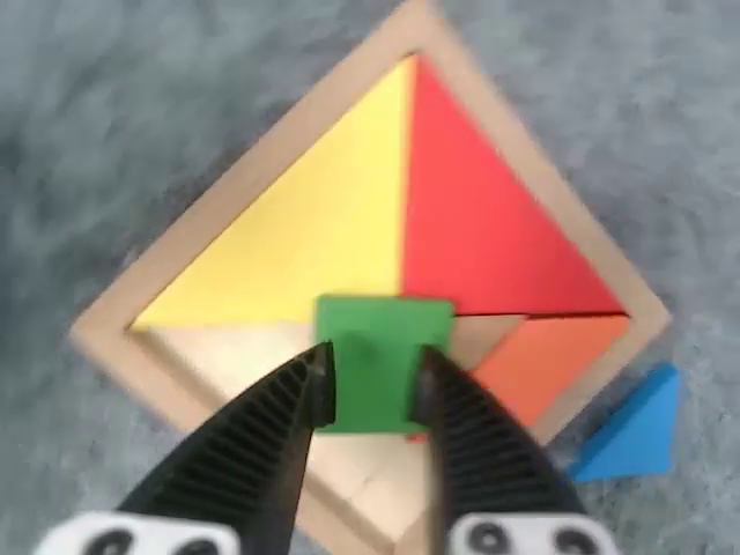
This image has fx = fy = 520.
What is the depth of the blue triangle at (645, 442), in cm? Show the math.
Physical size ≈ 2.4 cm
Endpoints: (612, 413), (671, 465)
Size in the image = √((671 - 612)² + (465 - 413)²) = 79 px
Distance from the camera = focal length × physical size / size in the image = 520 × 2.4 / 79 = 15.8 cm
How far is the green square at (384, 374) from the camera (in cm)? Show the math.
Physical size ≈ 3.6 cm
Endpoints: (384, 296), (384, 433)
Size in the image = 433 - 296 = 137 px
Distance from the camera = focal length × physical size / size in the image = 520 × 3.6 / 137 = 13.7 cm
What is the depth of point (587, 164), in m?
0.16
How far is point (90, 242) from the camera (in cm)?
13.6
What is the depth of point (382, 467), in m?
0.16
